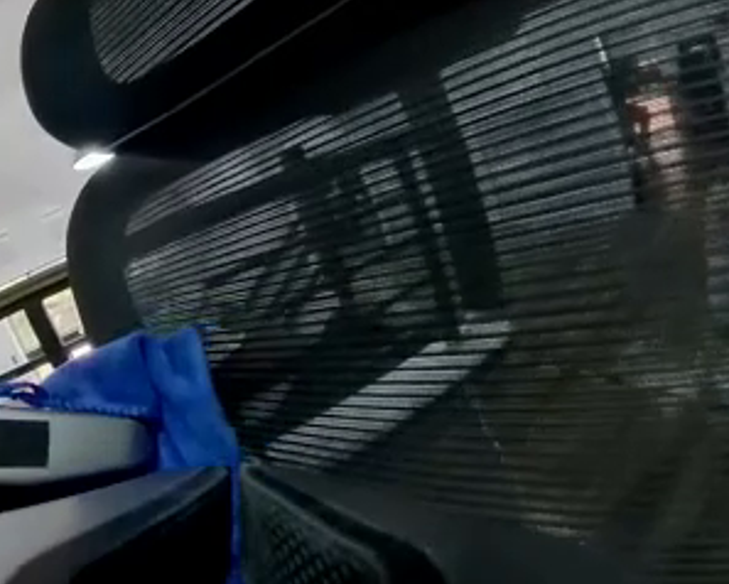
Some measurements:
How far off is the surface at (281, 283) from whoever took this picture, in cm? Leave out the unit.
17.1
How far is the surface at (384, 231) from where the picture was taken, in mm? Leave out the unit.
152
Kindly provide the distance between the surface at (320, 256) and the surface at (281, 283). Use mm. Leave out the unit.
24
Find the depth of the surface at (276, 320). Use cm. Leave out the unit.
17.4
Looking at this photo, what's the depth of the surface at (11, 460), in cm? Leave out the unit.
9.0
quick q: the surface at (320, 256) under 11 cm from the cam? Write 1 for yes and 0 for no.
0
